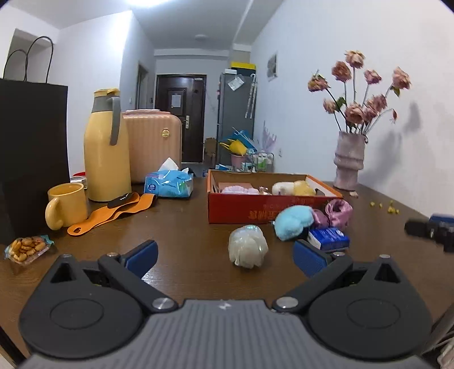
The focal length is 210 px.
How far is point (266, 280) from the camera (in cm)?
28.8
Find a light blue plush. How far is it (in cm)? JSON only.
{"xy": [293, 222], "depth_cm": 38.7}
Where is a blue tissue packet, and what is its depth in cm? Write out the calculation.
Position in the image: (168, 184)
Edge pixels: (144, 183), (193, 184)
Size in pixels = sqrt((193 - 144)^2 + (184 - 183)^2) = 49 px
Physical size: about 14.0 cm
Depth = focal length * physical size / size in pixels = 210 * 14.0 / 49 = 60.0 cm
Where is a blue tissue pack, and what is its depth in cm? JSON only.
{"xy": [327, 238], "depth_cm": 35.6}
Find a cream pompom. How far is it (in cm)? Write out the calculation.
Position in the image: (247, 246)
Edge pixels: (228, 251), (267, 243)
Size in pixels = sqrt((267 - 228)^2 + (251 - 243)^2) = 40 px
Physical size: about 5.9 cm
Depth = focal length * physical size / size in pixels = 210 * 5.9 / 40 = 31.0 cm
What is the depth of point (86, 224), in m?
0.384
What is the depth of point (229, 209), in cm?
44.6
